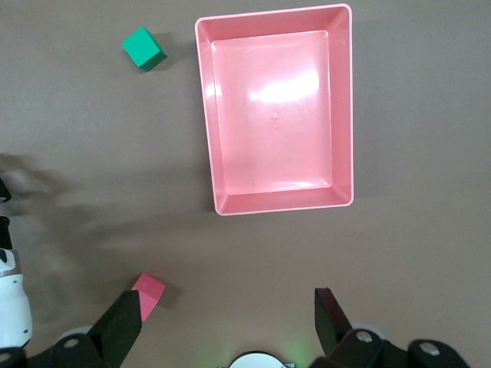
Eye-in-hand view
Q: The green cube at 142,46: how wide? In mm, please.
A: Approx. 52 mm.
Q: What depth would a depth sensor at the camera report for the pink cube at 150,289? In mm, please.
A: Approx. 631 mm.
Q: Estimate the distance that separates the pink tray at 275,68 and the pink cube at 150,289. In mm, please.
A: Approx. 516 mm.
